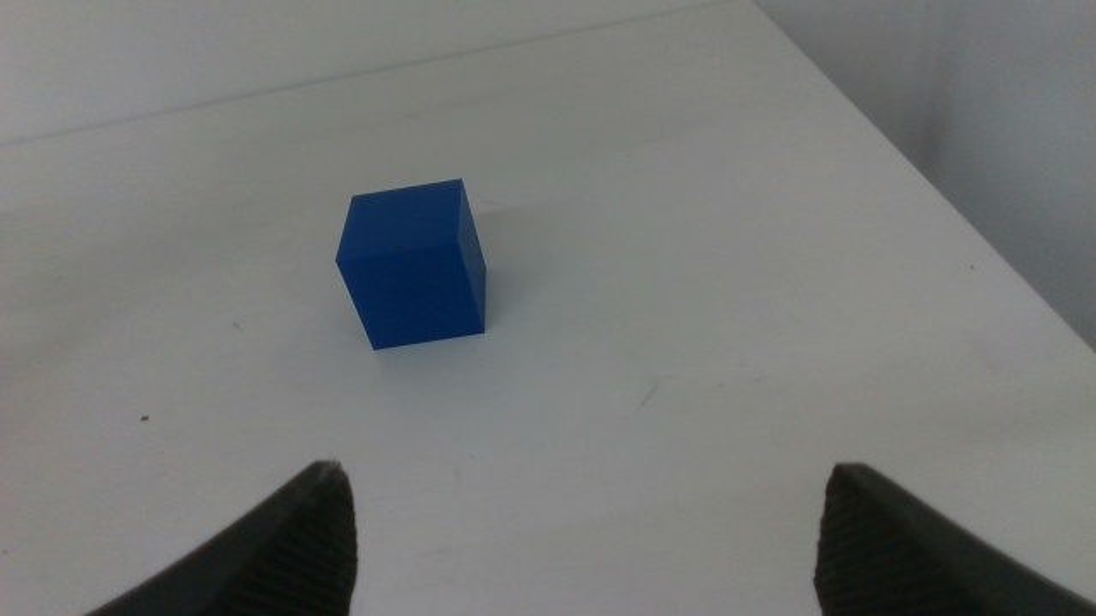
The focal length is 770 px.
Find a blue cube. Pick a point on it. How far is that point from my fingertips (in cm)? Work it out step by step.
Where the fingertips would meet: at (584, 520), depth: about 11.9 cm
Blue cube: at (408, 259), depth: about 31.4 cm
Ahead = object depth - fingertip depth = 31.4 - 11.9 = 19.5 cm
Right of the fingertips: about -5.9 cm
Down from the fingertips: about -5.3 cm
Straight-line distance = sqrt(ahead^2 + right^2 + down^2) = sqrt(19.5^2 + (-5.9)^2 + (-5.3)^2) = 21.1 cm
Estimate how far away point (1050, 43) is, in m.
0.486
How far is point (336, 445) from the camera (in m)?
0.306
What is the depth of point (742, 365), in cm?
30.5
